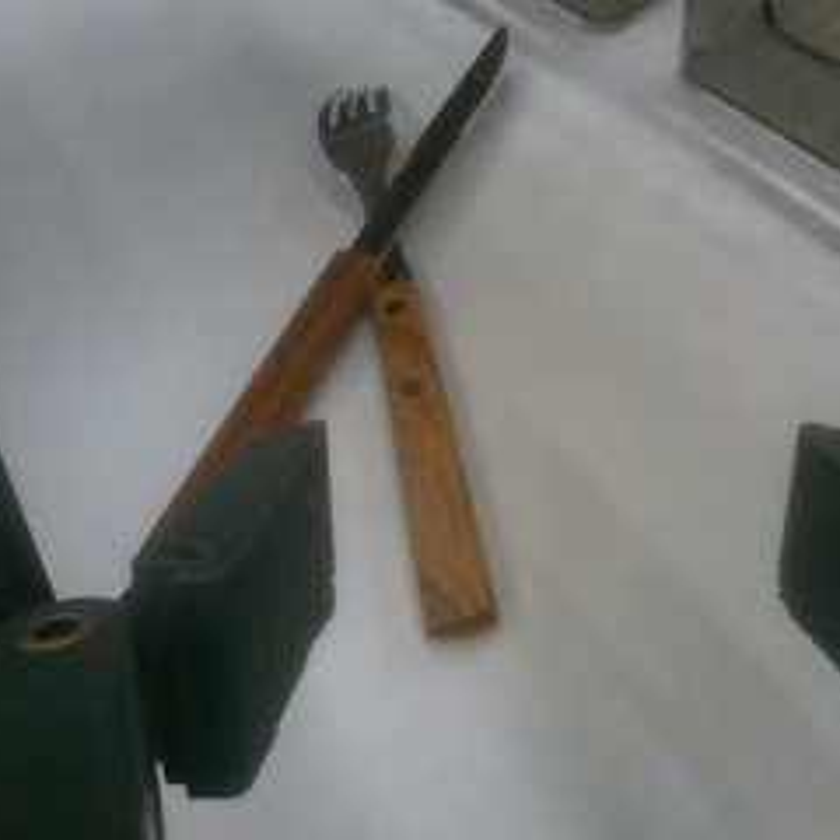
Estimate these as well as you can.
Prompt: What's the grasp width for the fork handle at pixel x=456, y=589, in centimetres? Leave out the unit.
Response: 1.3

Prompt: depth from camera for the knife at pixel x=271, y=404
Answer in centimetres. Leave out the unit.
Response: 19.1

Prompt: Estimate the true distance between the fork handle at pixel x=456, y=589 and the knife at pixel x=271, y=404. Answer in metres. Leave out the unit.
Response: 0.068

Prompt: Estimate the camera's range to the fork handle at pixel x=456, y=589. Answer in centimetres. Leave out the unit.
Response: 16.4

